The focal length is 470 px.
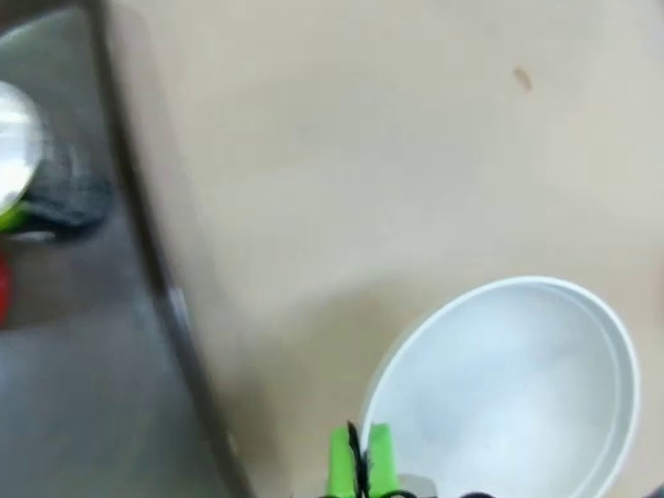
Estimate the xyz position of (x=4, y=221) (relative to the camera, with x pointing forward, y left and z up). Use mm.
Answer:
(138, 116, 11)

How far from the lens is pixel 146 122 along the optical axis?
24.7 cm

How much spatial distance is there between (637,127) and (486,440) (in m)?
0.284

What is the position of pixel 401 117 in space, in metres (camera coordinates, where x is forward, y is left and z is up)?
(0.272, -0.042, 0.079)

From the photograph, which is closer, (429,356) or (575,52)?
(429,356)

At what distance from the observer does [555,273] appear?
28.9cm

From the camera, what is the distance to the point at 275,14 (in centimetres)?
26.0

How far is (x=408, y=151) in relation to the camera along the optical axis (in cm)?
27.3

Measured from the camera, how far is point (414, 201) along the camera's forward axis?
27.3cm

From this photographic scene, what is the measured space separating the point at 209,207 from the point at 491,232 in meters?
0.170

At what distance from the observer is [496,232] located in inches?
11.10

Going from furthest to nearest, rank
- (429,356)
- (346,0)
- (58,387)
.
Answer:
(346,0) → (58,387) → (429,356)

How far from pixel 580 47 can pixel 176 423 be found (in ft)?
1.237

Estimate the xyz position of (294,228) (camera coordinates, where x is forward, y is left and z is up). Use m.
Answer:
(0.261, 0.021, 0.012)

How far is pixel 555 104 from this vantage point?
29.2 cm

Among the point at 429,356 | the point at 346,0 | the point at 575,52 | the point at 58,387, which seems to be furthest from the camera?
the point at 575,52

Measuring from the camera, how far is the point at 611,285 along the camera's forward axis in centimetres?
29.8

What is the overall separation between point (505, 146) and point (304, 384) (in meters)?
0.193

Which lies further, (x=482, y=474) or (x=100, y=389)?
(x=100, y=389)

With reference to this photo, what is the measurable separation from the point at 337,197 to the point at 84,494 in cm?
23.9

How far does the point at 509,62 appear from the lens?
28.6 cm

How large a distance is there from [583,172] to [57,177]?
31.3 centimetres

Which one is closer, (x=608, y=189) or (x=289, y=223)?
(x=289, y=223)
